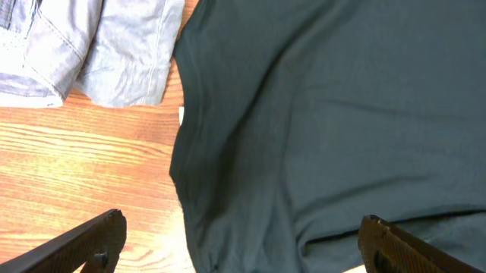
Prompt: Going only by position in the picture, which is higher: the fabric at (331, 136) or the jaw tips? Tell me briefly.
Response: The fabric at (331, 136) is higher in the picture.

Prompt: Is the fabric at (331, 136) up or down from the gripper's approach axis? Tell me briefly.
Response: It's down.

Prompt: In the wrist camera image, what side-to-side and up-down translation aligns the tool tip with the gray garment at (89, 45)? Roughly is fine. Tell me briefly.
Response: Correction is 6 in left and 2 in up.

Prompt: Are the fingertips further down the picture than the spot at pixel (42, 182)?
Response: Yes.

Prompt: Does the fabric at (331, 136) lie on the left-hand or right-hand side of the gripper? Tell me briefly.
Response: Right, judging by the image.

